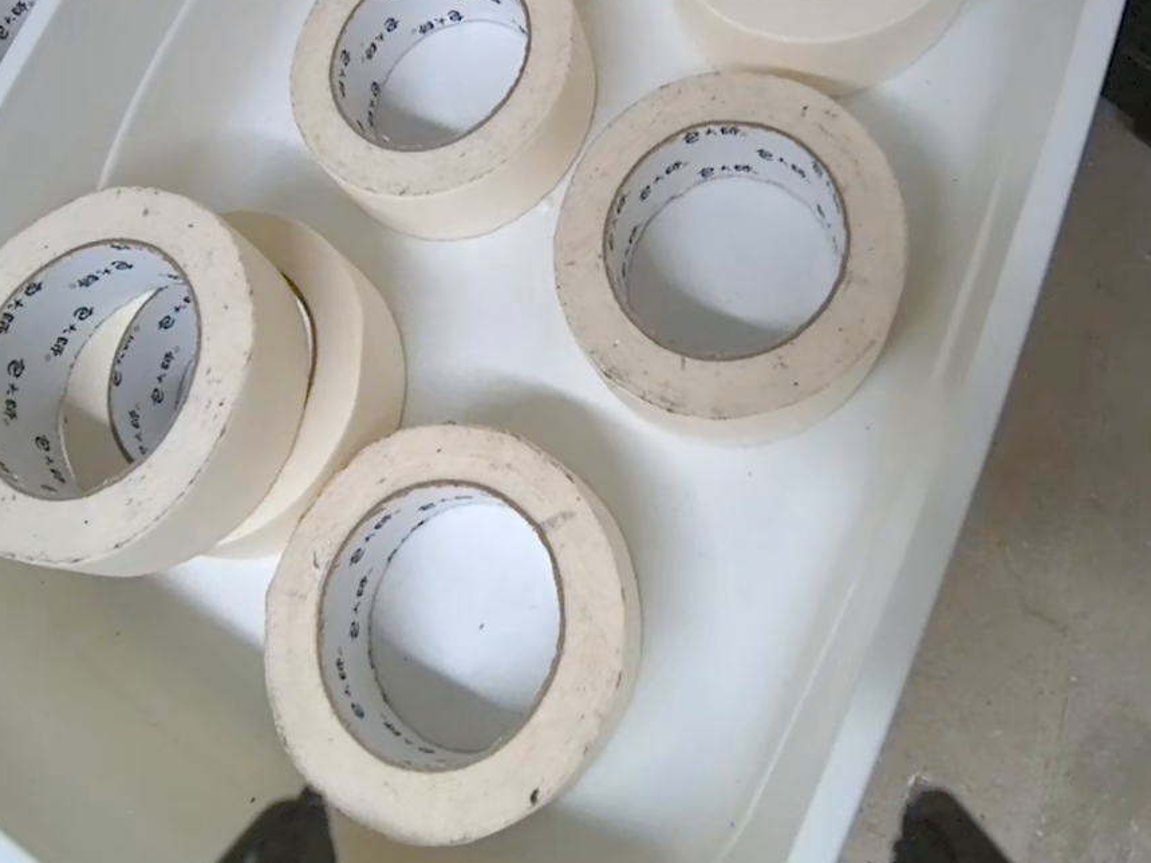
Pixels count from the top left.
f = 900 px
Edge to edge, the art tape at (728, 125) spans 114 mm.
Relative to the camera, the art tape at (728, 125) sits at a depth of 312 mm.
